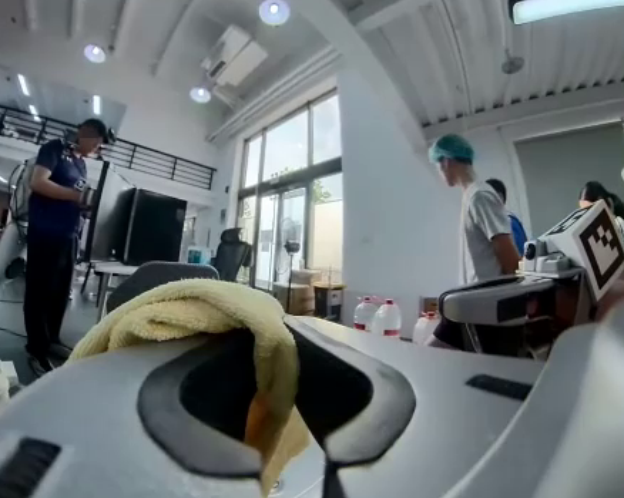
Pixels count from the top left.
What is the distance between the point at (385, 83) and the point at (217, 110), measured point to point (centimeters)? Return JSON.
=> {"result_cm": 671}
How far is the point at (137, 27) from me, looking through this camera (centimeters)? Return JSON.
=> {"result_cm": 244}
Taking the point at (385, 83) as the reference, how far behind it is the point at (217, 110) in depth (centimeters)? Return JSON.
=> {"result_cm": 438}
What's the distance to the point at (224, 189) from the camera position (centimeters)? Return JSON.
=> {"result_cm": 587}
